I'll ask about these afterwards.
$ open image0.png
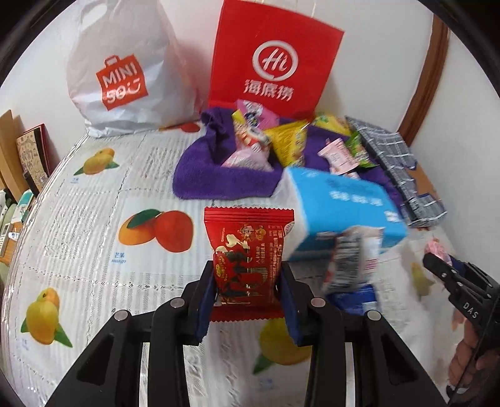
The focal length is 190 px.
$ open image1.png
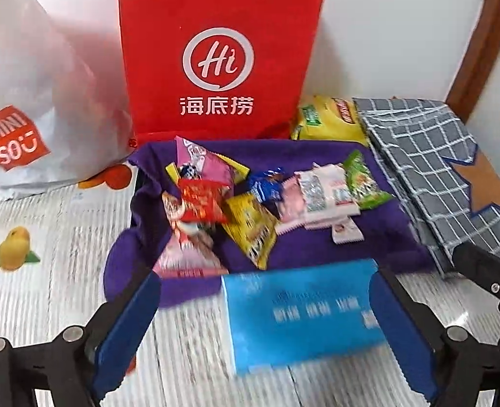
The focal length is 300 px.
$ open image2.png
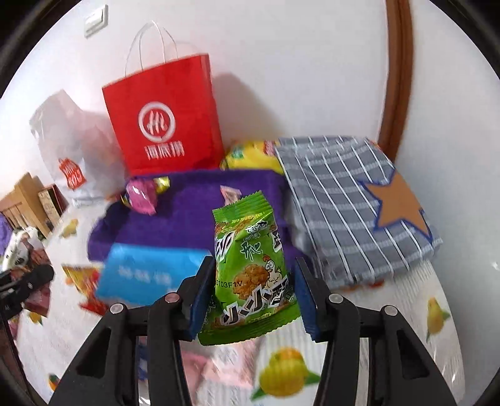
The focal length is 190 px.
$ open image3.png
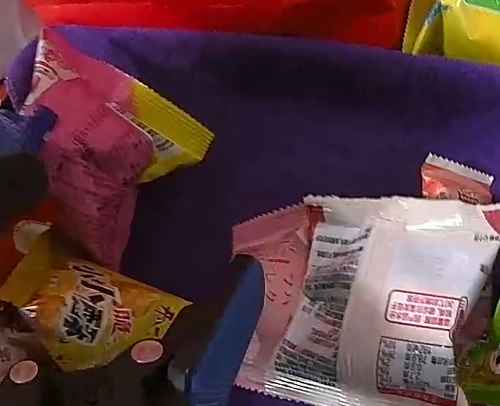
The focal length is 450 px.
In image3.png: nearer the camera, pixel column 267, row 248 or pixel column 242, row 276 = pixel column 242, row 276
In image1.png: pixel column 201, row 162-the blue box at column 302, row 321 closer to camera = the blue box at column 302, row 321
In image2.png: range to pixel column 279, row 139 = 419 millimetres
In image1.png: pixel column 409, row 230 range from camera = 336 millimetres
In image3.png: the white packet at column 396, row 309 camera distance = 122 millimetres
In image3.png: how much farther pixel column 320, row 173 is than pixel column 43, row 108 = 28 millimetres
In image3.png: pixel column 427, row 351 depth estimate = 113 millimetres
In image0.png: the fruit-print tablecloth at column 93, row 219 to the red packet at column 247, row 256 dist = 193 millimetres
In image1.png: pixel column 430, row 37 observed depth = 460 millimetres
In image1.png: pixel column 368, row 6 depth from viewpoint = 403 millimetres
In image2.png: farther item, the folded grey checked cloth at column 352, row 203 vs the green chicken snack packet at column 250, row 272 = the folded grey checked cloth
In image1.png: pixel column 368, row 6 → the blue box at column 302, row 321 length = 495 millimetres
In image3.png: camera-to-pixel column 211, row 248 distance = 197 millimetres
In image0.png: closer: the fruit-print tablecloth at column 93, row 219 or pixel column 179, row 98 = the fruit-print tablecloth at column 93, row 219
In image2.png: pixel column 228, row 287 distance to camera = 93 millimetres
